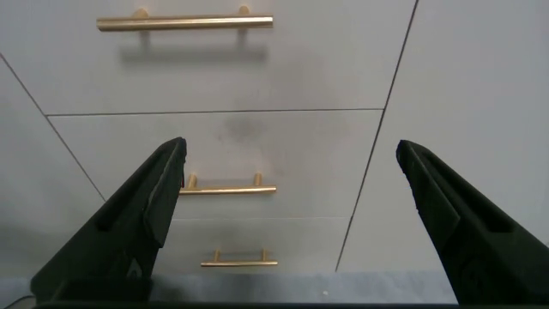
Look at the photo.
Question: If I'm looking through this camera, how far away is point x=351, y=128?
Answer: About 14.0 in

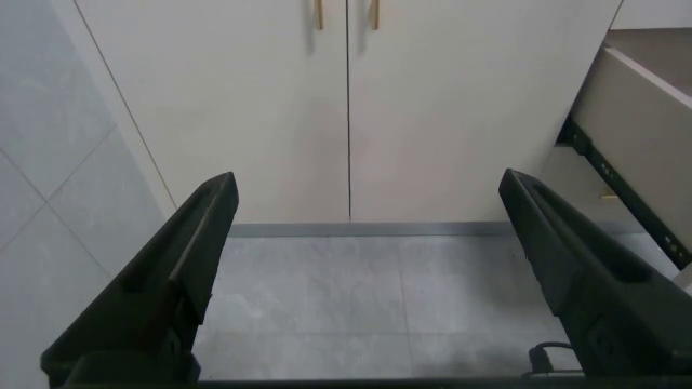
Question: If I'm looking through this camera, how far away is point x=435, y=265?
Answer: About 36.7 in

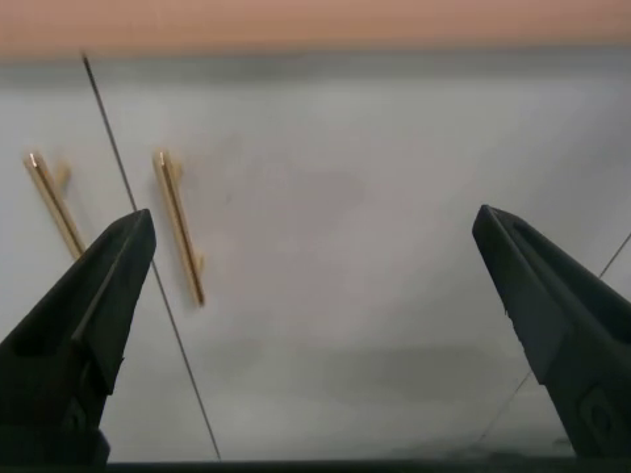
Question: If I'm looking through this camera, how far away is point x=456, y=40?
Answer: About 9.0 in

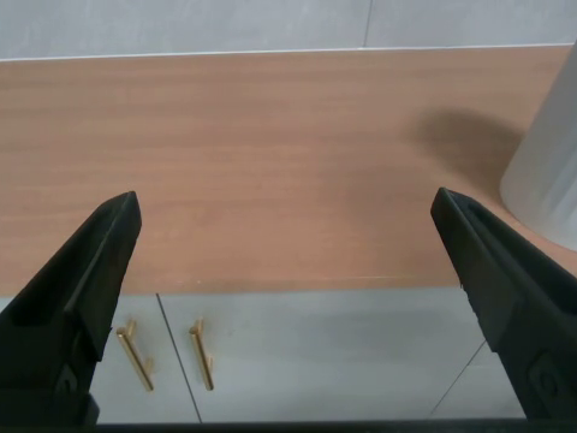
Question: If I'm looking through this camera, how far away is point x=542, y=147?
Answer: About 16.7 in

